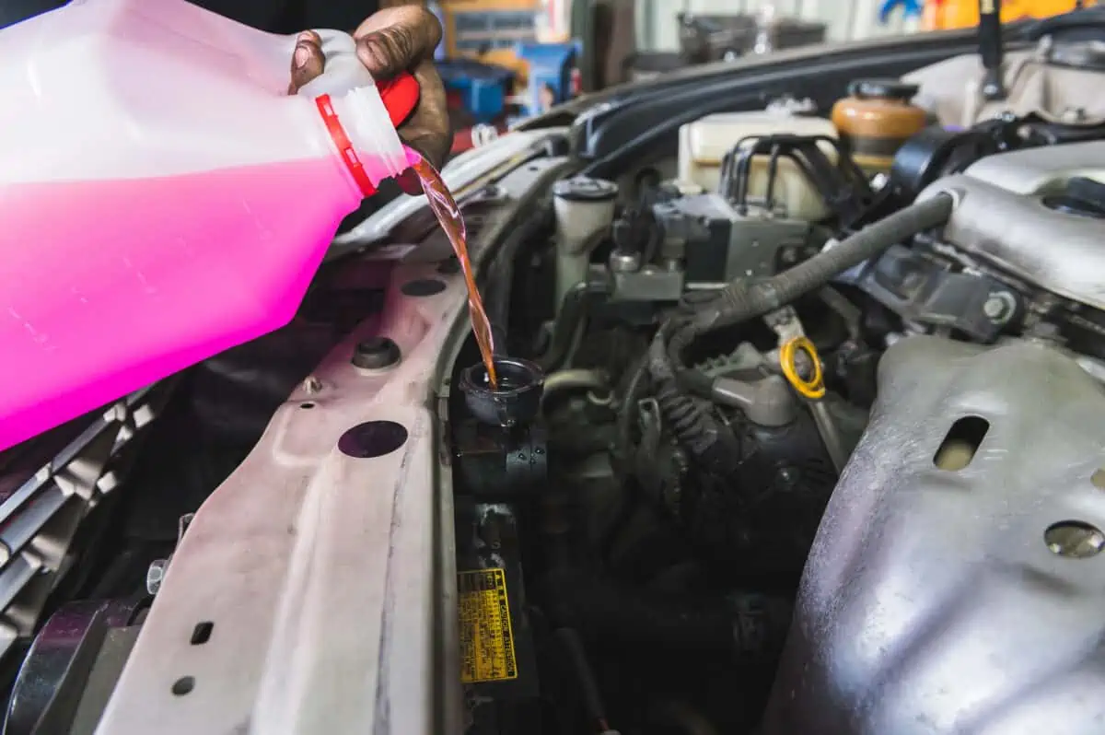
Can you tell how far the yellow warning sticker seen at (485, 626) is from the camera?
It's 21.2 inches away.

